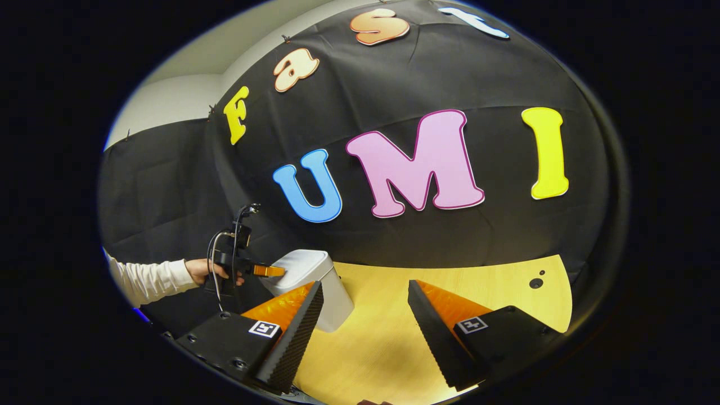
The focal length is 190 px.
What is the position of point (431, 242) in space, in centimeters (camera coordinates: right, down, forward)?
(25.3, 14.4, 61.2)

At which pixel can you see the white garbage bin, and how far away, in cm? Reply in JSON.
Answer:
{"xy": [334, 301], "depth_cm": 53.5}

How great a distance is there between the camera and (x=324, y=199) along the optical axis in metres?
0.731

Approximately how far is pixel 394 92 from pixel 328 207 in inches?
21.47

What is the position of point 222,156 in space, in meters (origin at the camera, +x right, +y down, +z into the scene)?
(-0.910, -0.382, 0.881)

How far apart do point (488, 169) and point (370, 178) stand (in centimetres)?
37.4

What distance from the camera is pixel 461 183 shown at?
1.527 feet

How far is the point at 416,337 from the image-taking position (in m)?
0.392

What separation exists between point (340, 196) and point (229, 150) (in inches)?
32.40

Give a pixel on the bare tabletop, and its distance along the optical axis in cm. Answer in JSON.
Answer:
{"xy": [467, 287], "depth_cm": 52.4}

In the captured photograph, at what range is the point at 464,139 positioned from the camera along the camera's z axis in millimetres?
405

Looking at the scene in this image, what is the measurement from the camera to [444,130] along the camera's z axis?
41.6 cm

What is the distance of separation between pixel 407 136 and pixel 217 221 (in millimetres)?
1157

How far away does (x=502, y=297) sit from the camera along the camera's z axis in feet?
1.315

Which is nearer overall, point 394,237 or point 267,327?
point 267,327

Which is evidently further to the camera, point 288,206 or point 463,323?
point 288,206

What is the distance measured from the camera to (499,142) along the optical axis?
14.16 inches

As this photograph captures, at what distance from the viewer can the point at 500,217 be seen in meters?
0.453

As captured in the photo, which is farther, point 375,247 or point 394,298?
point 375,247
